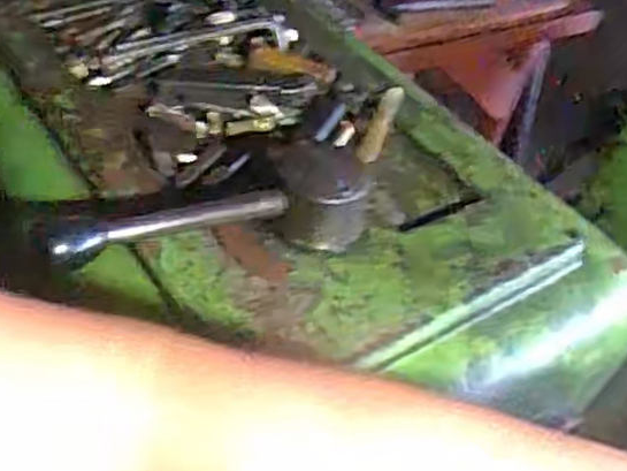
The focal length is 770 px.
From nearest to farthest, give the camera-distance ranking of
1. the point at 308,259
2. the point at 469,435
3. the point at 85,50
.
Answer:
the point at 469,435
the point at 308,259
the point at 85,50

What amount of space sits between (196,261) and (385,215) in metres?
0.143

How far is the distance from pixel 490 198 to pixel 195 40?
0.267 meters

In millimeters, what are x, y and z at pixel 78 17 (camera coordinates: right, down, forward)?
(-206, -192, 645)

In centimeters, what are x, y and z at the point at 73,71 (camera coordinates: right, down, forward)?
(-19.1, -13.0, 58.7)

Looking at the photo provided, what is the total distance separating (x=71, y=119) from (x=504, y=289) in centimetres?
32.1

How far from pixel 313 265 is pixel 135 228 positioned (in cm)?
11.9

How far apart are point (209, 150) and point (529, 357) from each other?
25.3 centimetres

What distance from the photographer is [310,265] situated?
1.623ft

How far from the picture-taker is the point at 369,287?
0.495 metres

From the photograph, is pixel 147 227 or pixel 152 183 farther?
pixel 152 183

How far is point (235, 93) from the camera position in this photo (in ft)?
1.950

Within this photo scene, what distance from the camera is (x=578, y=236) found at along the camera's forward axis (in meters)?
0.563

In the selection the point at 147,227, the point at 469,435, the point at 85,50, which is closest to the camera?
the point at 469,435

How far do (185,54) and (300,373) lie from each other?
397 millimetres

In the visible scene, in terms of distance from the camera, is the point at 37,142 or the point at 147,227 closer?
the point at 147,227

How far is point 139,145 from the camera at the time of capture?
54.0cm

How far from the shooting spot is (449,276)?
51.4 centimetres

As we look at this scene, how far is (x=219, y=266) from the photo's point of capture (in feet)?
1.581

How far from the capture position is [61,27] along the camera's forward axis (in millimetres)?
632

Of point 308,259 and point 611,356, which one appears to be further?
point 611,356

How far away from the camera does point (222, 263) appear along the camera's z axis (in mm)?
484

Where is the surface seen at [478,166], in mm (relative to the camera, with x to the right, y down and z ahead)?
(120, -54, 599)
